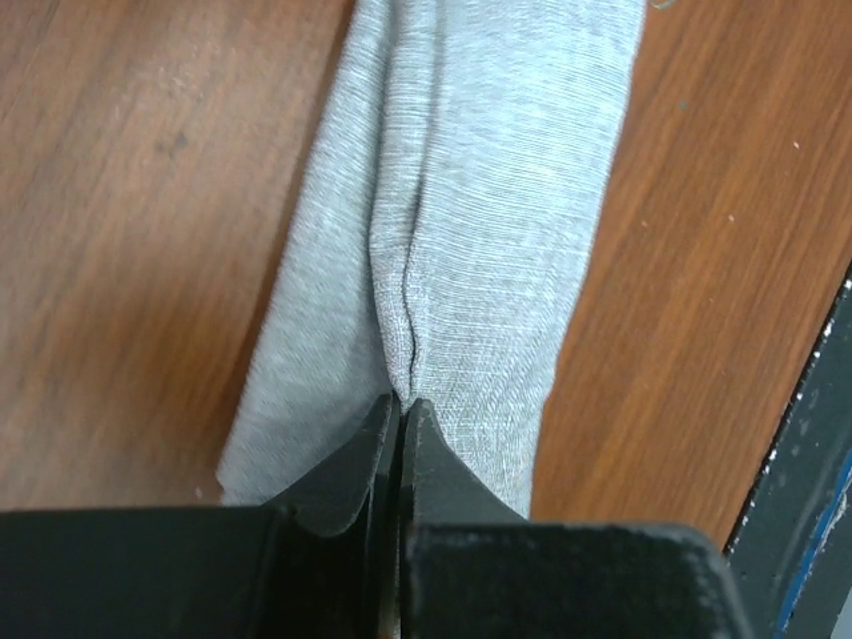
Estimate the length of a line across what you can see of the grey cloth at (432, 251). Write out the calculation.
Physical size ≈ 9.0 cm
Edges: (294, 218), (580, 287)
Size in pixels = √((580 − 294)² + (287 − 218)²) = 294 px
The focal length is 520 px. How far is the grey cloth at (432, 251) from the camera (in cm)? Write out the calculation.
Distance from the camera = focal length × physical size / size in pixels = 520 × 9.0 / 294 = 15.9 cm
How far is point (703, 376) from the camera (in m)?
0.225
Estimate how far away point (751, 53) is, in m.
0.206
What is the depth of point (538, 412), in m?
0.168
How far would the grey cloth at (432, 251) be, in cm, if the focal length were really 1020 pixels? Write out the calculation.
Distance from the camera = focal length × physical size / size in pixels = 1020 × 9.0 / 294 = 31.2 cm
